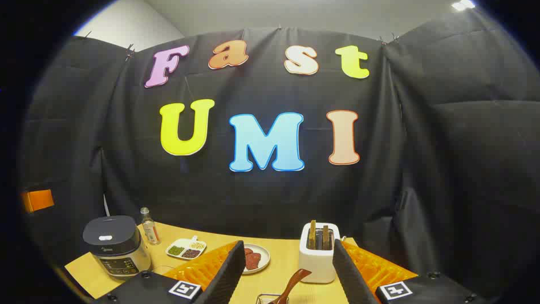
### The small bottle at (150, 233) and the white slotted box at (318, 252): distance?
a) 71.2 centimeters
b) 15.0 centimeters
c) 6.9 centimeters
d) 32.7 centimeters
a) 71.2 centimeters

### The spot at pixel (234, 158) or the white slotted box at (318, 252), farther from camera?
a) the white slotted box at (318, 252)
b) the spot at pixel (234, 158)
b) the spot at pixel (234, 158)

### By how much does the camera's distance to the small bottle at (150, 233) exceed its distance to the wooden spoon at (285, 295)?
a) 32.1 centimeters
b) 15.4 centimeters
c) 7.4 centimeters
a) 32.1 centimeters

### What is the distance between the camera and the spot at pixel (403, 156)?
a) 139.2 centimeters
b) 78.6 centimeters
b) 78.6 centimeters

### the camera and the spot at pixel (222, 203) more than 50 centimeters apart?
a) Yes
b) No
a) Yes

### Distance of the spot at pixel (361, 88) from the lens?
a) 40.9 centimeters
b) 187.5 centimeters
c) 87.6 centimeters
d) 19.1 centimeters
c) 87.6 centimeters

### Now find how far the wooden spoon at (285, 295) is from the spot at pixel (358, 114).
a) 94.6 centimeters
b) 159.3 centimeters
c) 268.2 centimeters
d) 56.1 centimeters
a) 94.6 centimeters

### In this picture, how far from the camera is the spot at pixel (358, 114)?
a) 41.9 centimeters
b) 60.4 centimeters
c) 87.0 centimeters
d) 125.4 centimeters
c) 87.0 centimeters

